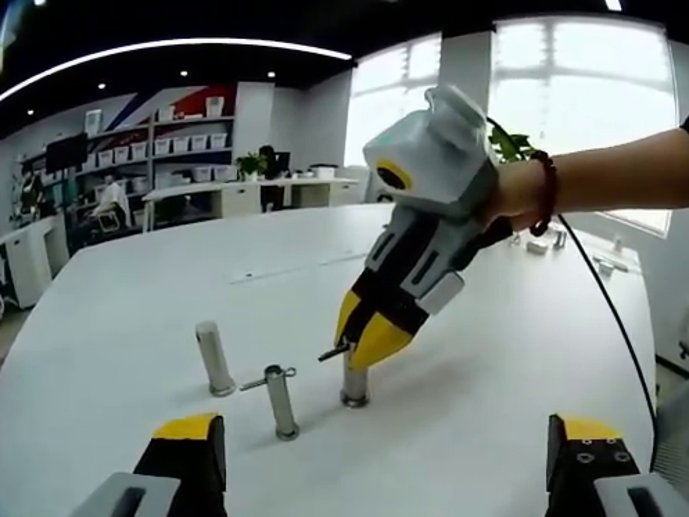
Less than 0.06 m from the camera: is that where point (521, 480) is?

no

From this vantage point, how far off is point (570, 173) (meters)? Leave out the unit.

0.168

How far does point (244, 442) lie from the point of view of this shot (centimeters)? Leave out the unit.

17.8

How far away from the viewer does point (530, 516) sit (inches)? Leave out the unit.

4.1

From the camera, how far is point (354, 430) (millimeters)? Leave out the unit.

196

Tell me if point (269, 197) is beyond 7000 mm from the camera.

no

